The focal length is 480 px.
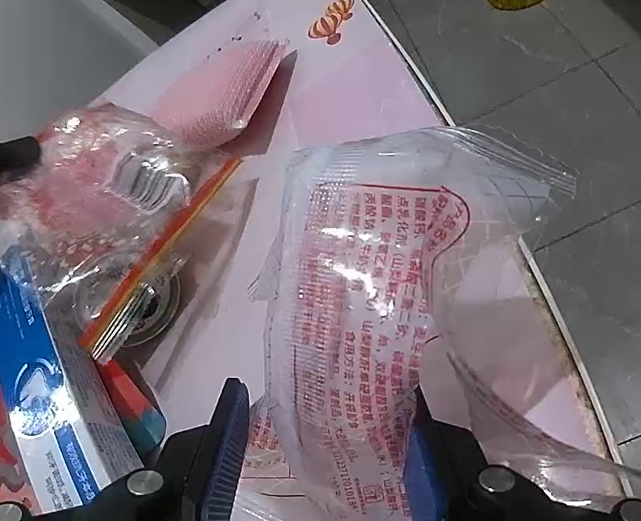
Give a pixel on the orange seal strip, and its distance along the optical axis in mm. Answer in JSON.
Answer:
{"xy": [167, 240], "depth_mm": 228}

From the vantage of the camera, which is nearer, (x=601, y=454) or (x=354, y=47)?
(x=601, y=454)

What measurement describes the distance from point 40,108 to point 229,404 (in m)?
0.916

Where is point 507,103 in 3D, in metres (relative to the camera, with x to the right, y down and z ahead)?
(0.336, -0.284, 0.791)

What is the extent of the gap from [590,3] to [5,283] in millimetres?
1047

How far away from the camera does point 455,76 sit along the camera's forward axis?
90.0 centimetres

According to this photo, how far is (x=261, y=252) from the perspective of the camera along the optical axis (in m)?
0.238

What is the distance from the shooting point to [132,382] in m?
0.232

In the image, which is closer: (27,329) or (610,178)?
(27,329)

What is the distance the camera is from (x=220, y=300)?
9.44 inches

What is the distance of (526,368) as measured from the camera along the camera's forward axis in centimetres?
13.8

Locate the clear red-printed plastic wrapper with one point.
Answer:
(376, 306)

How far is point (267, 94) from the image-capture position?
0.305 metres

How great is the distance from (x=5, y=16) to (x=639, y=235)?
1215mm

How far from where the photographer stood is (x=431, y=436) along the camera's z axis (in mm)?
91

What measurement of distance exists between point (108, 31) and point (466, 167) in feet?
4.170

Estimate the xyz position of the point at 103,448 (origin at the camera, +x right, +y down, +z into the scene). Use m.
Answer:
(-0.092, 0.079, 0.179)

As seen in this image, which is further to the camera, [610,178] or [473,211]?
[610,178]

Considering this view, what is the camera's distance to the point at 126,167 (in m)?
0.239
